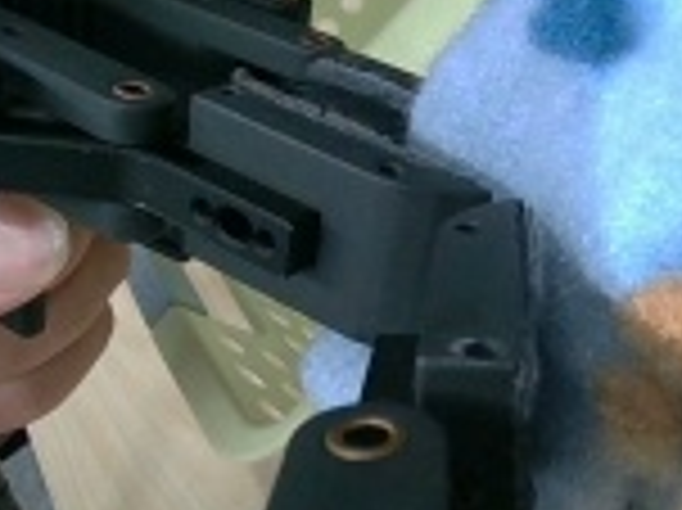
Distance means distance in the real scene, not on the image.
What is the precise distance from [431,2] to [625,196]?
1.079 feet

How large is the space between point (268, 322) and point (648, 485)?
0.21m

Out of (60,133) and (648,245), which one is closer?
(648,245)

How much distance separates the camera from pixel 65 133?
132 millimetres

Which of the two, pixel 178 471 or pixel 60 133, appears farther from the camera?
pixel 178 471

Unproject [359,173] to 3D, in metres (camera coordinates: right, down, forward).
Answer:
(0.002, -0.009, 0.106)

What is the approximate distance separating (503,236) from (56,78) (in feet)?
0.23

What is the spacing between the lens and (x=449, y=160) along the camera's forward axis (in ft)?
0.35

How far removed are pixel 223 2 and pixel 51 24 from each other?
0.03 m

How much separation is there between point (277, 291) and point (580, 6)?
0.06 m

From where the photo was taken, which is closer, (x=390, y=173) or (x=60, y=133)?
(x=390, y=173)

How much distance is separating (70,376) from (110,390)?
20.8cm

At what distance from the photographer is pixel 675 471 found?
86mm

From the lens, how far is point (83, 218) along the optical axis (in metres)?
0.15

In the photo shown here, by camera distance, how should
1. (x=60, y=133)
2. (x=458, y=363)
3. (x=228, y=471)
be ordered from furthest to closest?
1. (x=228, y=471)
2. (x=60, y=133)
3. (x=458, y=363)

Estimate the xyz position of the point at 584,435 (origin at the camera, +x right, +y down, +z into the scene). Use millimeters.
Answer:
(22, 16, 87)

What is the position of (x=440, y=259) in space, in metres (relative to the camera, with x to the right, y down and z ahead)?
(0.009, 0.000, 0.085)

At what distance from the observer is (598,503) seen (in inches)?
3.45

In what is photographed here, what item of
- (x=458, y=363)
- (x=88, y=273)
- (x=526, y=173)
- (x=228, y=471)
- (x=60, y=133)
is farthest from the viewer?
(x=228, y=471)

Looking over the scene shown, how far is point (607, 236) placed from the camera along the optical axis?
0.289 feet

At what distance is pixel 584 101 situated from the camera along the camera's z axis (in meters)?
0.10

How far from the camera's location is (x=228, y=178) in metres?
0.13

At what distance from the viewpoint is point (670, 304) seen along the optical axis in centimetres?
8.4
